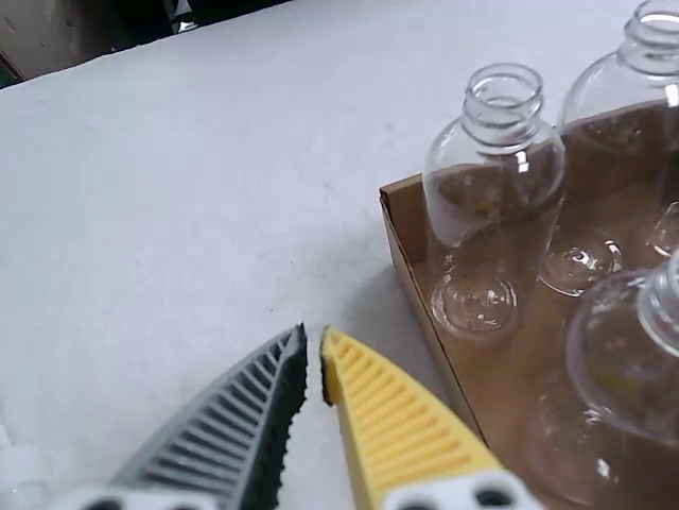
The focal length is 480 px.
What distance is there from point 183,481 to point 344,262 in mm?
166

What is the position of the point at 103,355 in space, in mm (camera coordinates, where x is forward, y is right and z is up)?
(245, -122, -51)

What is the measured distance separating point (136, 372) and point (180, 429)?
0.532 ft

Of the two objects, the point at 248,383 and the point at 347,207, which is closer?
the point at 248,383

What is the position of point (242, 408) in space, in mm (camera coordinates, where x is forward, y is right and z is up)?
(98, -20, -31)

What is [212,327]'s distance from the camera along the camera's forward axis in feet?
0.791

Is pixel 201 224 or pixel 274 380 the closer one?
pixel 274 380

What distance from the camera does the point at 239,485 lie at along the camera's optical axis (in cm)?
8.0

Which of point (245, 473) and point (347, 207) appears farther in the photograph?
point (347, 207)

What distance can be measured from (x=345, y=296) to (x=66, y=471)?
0.147 meters

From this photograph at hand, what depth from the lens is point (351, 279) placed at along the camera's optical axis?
0.234m

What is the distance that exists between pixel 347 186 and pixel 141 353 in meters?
0.139

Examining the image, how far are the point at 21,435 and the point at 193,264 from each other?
0.114m

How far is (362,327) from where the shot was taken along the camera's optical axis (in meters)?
0.220

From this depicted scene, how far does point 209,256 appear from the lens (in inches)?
10.45

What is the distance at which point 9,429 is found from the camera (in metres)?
0.232

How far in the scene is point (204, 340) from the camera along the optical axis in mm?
238

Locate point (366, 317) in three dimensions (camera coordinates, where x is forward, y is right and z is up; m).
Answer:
(0.222, 0.012, -0.028)

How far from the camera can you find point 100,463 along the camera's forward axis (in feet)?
0.698

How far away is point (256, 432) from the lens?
92 millimetres

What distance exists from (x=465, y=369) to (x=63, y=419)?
19.2cm
